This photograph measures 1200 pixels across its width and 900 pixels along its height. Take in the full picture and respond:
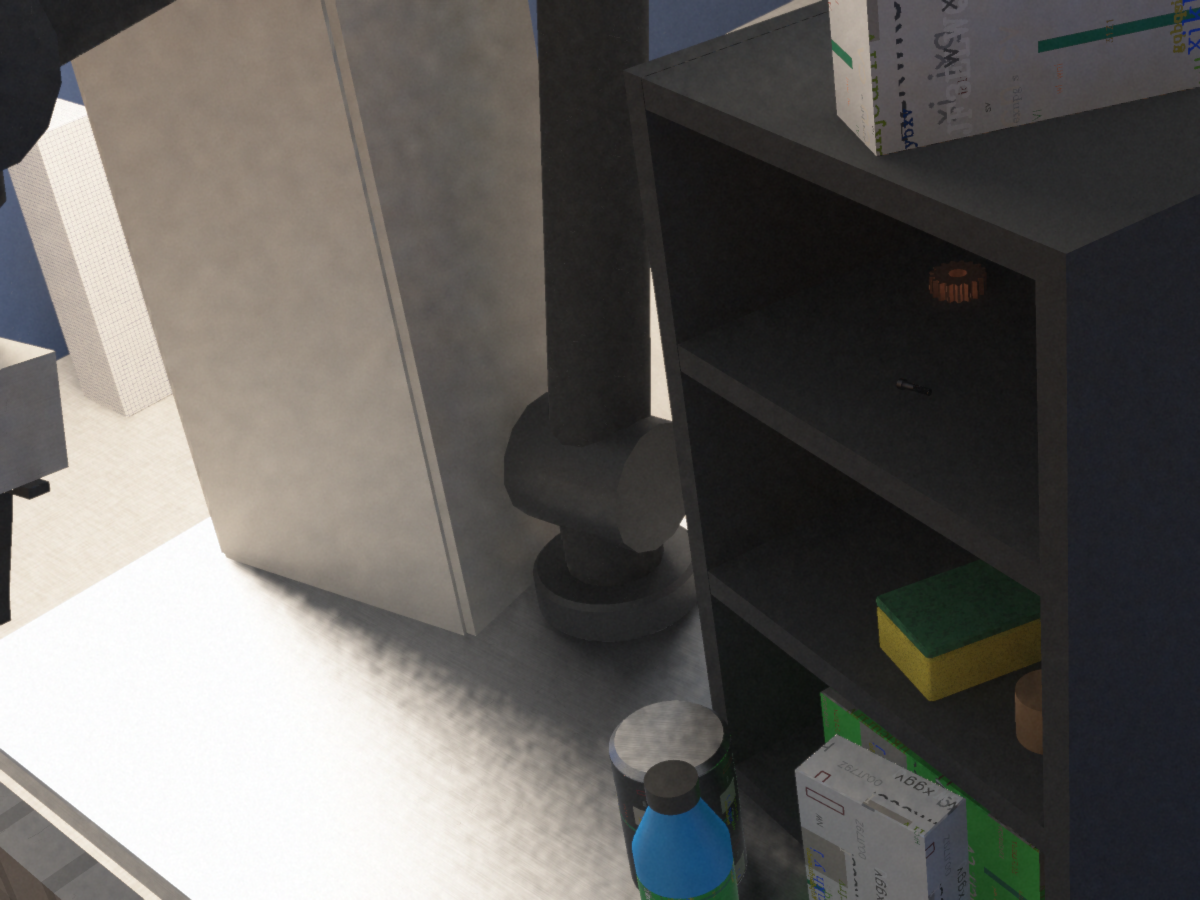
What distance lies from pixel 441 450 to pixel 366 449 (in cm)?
6.8

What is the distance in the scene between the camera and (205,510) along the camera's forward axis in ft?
10.88

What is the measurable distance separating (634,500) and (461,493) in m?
0.13

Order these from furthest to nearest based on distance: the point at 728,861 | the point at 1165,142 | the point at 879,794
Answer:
1. the point at 728,861
2. the point at 879,794
3. the point at 1165,142

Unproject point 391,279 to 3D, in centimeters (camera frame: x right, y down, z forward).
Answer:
(-14.2, -11.6, 121.8)

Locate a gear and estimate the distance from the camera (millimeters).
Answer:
(958, 281), 1012 millimeters

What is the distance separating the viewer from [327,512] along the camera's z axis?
139.7 centimetres

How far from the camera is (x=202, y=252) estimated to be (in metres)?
1.32

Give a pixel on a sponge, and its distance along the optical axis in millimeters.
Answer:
(960, 628), 961 millimeters

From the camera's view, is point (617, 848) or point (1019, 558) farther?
point (617, 848)

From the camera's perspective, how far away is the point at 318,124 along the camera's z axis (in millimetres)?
1176

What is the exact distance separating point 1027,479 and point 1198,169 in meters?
0.17

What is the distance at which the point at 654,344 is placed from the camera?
10.334 feet

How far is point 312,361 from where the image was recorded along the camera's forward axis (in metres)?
1.31

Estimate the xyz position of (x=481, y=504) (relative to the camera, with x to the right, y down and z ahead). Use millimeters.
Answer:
(-89, 41, 1346)

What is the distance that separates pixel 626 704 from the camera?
4.196 feet

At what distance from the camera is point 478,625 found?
1.37m

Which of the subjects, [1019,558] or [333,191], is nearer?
[1019,558]

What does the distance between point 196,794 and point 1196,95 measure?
2.688ft
